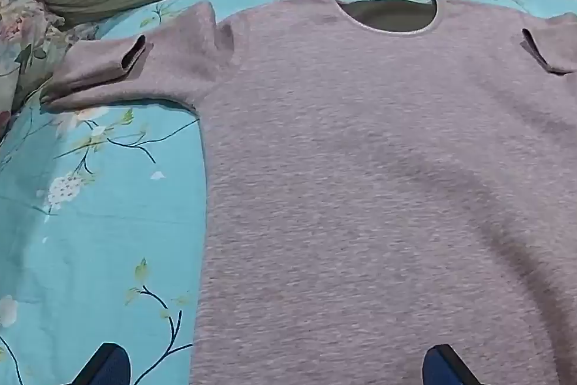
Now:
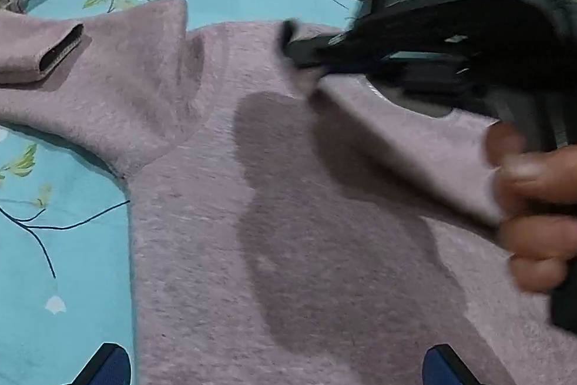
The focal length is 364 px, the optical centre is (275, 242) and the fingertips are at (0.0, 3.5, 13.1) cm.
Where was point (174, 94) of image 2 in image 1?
[217, 57]
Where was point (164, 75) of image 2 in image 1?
[207, 47]
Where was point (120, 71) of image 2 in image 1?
[179, 55]
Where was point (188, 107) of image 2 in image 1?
[228, 63]
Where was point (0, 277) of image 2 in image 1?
[120, 173]
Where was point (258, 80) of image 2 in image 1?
[274, 37]
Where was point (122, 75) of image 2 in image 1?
[181, 57]
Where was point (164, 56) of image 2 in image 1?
[204, 37]
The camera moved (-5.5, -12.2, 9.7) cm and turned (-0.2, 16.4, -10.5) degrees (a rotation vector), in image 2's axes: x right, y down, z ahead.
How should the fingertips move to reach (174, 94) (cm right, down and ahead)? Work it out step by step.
In image 1: (217, 57)
Lens distortion: too large to triangulate
Depth by eye ≈ 25.5 cm
Right of the camera ≈ -7.7 cm
Down from the camera ≈ -11.3 cm
From the fingertips = (right, down, depth) - fingertips = (-7.7, -11.3, 25.5) - (0.0, 3.5, 13.1) = (-7.7, -14.8, 12.4) cm
Would closing now pinch that exact spot? no
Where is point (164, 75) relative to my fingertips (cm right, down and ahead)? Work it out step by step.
In image 1: (207, 47)
Lens distortion: too large to triangulate
Depth by eye ≈ 25.6 cm
Right of the camera ≈ -8.8 cm
Down from the camera ≈ -13.2 cm
From the fingertips = (right, down, depth) - fingertips = (-8.8, -13.2, 25.6) - (0.0, 3.5, 13.1) = (-8.8, -16.7, 12.5) cm
Would closing now pinch that exact spot? no
